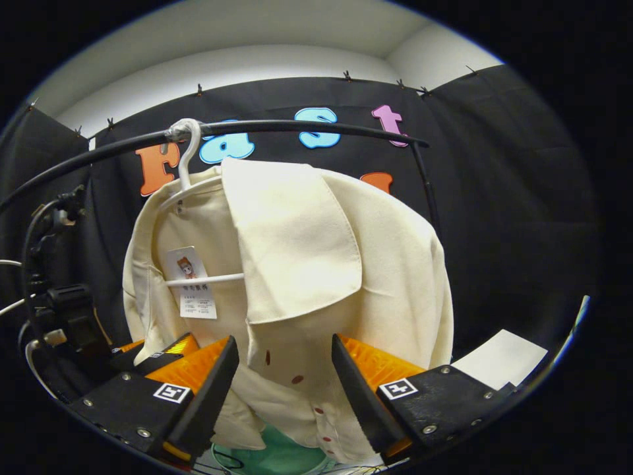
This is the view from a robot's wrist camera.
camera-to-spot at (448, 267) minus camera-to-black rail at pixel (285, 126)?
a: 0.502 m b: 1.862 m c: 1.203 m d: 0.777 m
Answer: d
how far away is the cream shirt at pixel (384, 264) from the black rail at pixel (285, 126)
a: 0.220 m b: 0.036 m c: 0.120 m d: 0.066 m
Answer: a
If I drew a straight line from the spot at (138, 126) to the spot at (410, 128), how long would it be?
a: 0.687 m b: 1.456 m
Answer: b
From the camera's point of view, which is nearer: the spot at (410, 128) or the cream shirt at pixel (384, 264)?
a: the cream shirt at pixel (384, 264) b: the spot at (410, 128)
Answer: a
